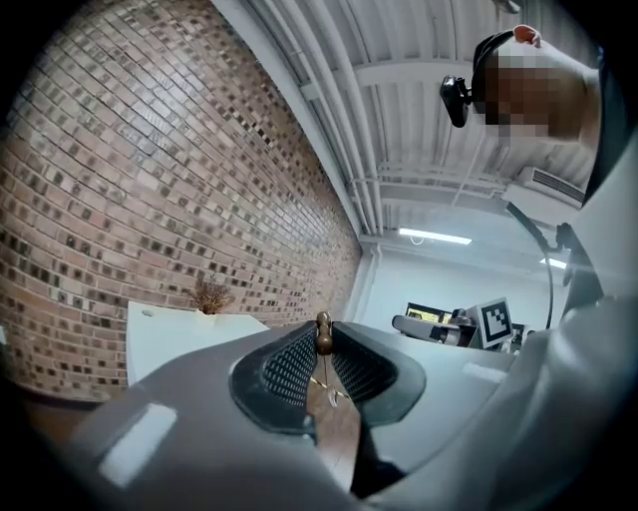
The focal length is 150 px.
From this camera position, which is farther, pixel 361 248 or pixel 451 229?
pixel 361 248

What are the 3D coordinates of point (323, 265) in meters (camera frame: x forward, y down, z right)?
(2.013, 0.211, 0.042)

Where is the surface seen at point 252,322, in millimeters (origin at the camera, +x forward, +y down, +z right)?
(926, 500, -466)

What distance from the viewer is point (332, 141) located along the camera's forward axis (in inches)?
71.42

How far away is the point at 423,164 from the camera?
1.57 meters

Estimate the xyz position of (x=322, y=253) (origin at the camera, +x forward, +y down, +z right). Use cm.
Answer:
(193.3, 3.4, 2.7)

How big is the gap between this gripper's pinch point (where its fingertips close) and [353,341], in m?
0.03

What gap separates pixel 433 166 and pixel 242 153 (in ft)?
6.83

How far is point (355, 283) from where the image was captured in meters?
3.73

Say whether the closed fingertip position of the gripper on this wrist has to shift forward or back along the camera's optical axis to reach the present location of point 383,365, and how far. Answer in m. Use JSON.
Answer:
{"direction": "back", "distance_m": 0.054}

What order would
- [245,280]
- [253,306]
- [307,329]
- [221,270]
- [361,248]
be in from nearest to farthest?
[307,329], [221,270], [245,280], [253,306], [361,248]

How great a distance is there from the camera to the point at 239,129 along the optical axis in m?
0.70

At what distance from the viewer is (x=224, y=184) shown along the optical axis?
2.396 feet

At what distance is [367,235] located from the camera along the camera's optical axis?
3.29 metres

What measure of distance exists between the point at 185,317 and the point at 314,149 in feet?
5.60

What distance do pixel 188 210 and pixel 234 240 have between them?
32.4cm

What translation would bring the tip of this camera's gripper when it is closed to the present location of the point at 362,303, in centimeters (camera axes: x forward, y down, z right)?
(319.4, 118.9, 96.3)

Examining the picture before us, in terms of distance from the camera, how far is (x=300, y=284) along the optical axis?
1.61 meters

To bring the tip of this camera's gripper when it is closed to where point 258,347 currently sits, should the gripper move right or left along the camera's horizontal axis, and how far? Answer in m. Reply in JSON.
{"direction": "left", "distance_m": 0.040}

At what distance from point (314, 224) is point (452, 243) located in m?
2.80

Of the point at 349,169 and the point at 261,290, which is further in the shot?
the point at 349,169

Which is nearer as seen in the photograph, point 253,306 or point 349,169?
point 253,306

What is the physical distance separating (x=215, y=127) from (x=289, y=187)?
705 mm

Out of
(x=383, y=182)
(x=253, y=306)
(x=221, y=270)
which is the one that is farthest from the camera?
(x=383, y=182)

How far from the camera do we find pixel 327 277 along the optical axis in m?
2.21

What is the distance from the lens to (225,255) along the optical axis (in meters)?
0.82

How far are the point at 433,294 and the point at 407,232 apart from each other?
6.064 ft
